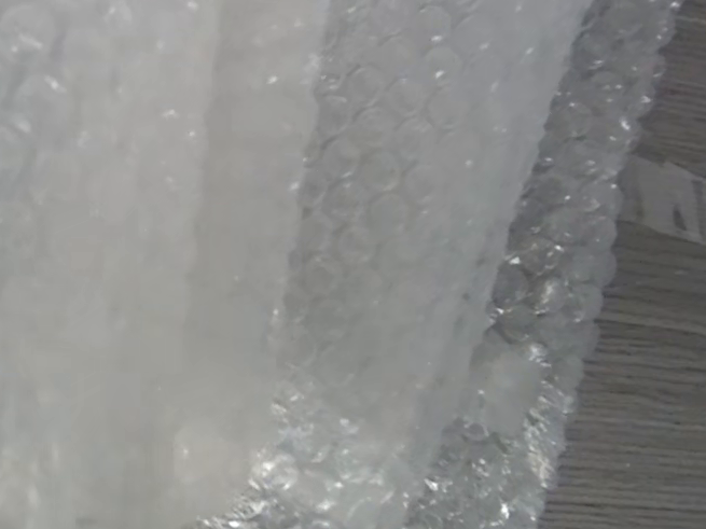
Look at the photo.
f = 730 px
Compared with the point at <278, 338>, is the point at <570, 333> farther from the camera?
yes
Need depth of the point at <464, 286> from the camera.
21.8 cm
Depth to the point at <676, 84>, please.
26.6 cm
